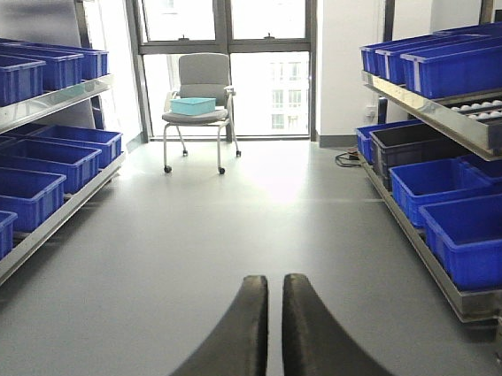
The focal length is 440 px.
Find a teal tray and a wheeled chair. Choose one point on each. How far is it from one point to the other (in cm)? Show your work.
Teal tray: at (194, 105), depth ≈ 338.6 cm
Wheeled chair: at (197, 74), depth ≈ 371.2 cm
Offset in the image plane ≈ 33.1 cm
Depth offset = 371.2 − 338.6 = 32.6 cm
Straight-line distance = √(offset in the image plane² + depth offset²) = √(33.1² + 32.6²) = 46.5 cm
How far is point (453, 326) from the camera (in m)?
1.604
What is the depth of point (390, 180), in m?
2.305
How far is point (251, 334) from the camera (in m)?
0.084
